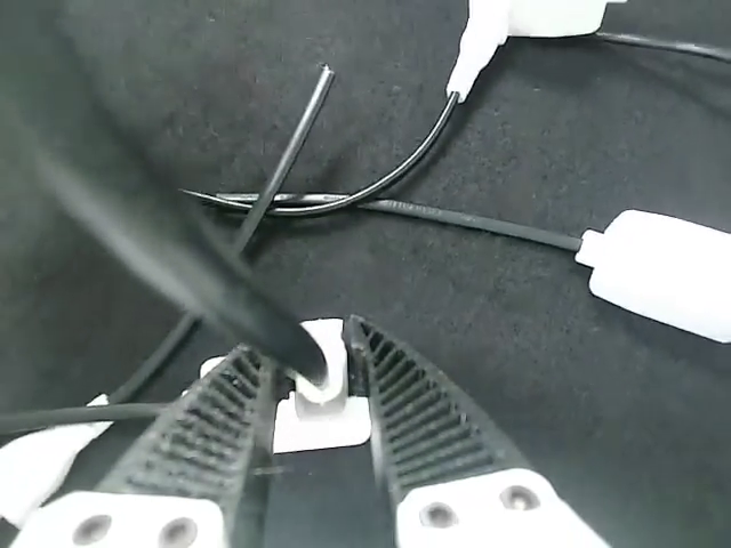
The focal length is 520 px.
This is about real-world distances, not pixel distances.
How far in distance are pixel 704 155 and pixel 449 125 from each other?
96 mm

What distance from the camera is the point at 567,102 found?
200 millimetres

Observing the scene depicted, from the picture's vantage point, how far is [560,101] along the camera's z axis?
20.0 centimetres

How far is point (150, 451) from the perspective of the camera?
0.087 m

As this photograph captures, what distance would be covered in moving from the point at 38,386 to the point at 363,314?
10.8cm

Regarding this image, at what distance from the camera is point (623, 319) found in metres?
0.177

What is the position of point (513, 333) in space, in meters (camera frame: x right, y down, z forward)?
(0.052, 0.023, 0.175)

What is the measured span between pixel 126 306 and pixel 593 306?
0.159 metres

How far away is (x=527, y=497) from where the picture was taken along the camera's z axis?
3.13 inches

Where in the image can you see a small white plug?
(322, 400)

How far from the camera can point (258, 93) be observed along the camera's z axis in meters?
0.200

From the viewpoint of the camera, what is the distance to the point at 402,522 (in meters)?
0.074

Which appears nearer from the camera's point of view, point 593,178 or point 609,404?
point 609,404

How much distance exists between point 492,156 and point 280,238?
8.4cm

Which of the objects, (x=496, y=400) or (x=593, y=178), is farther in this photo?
(x=593, y=178)

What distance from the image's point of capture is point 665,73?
0.205 m

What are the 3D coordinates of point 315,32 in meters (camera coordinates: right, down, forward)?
(-0.017, -0.093, 0.208)

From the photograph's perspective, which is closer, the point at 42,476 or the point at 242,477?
the point at 242,477
